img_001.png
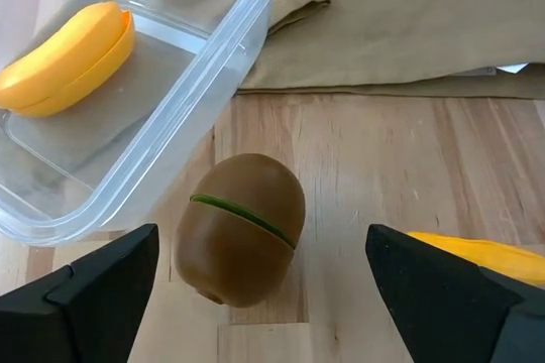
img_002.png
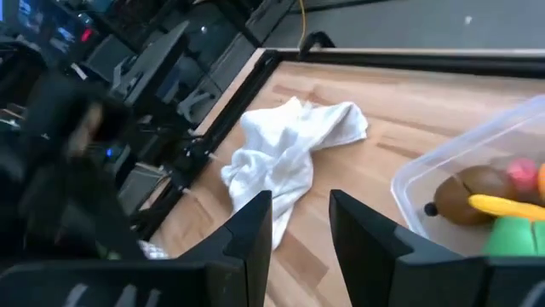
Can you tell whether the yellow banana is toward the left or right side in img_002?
right
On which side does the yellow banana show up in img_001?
left
